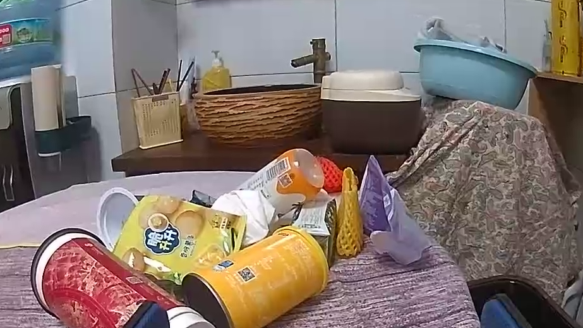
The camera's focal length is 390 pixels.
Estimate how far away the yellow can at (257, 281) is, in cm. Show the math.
Real size ~ 6.2 cm
Edge pixels: (240, 251), (277, 318)
Size in the image = sqrt((277 - 240)**2 + (318 - 251)**2) = 77 px
Depth = focal length * real size / size in the image = 390 * 6.2 / 77 = 31.4 cm
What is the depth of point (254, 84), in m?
1.327
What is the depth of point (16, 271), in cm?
36.4
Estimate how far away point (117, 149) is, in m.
1.026
